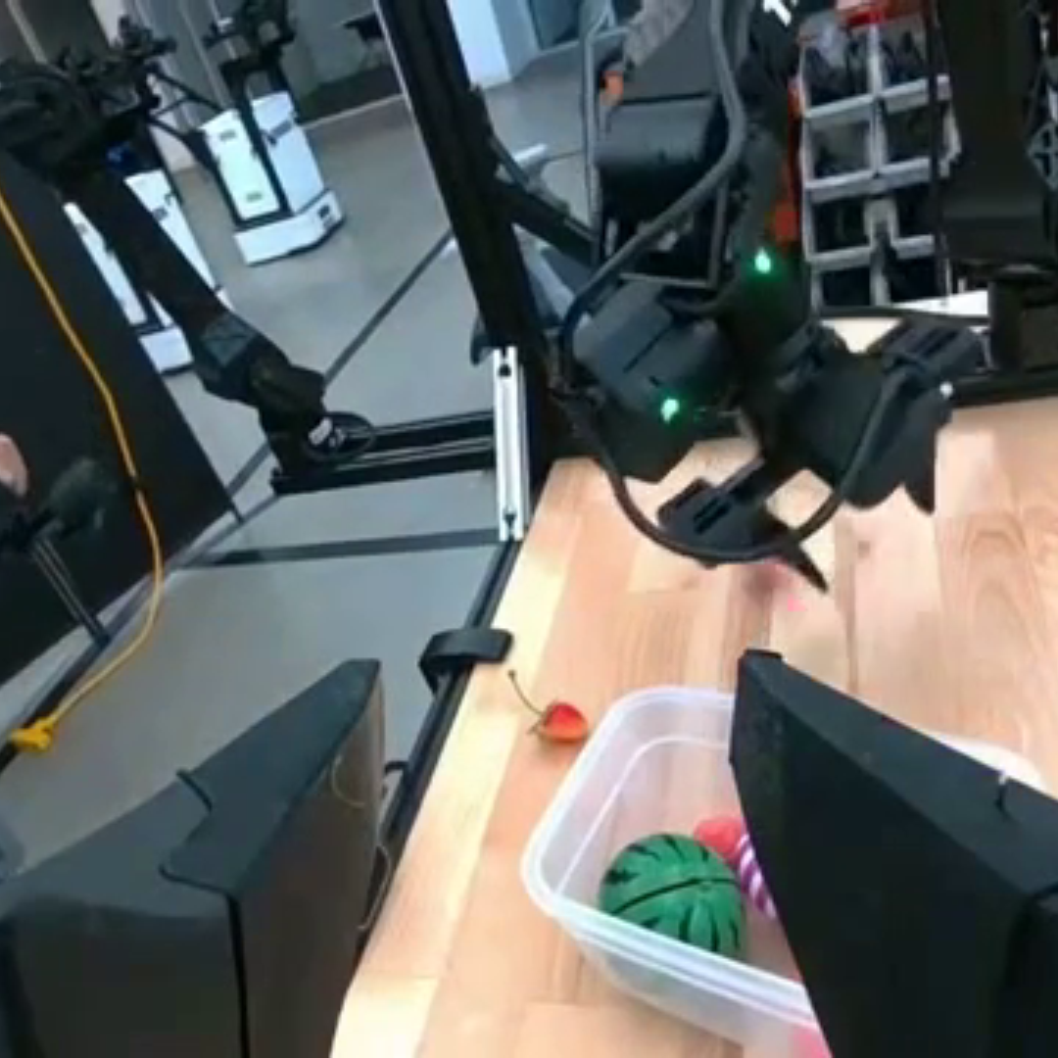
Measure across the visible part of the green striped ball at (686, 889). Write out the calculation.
Real size ≈ 5.3 cm
Edges: (611, 864), (742, 908)
Apparent size = √((742 − 611)² + (908 − 864)²) = 138 px
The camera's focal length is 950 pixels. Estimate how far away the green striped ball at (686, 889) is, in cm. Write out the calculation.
Distance from the camera = focal length × real size / apparent size = 950 × 5.3 / 138 = 36.5 cm
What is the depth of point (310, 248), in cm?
492.3
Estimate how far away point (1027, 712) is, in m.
0.447
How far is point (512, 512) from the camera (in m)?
0.719
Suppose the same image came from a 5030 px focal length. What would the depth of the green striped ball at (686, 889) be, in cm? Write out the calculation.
Distance from the camera = focal length × real size / apparent size = 5030 × 5.3 / 138 = 193.2 cm
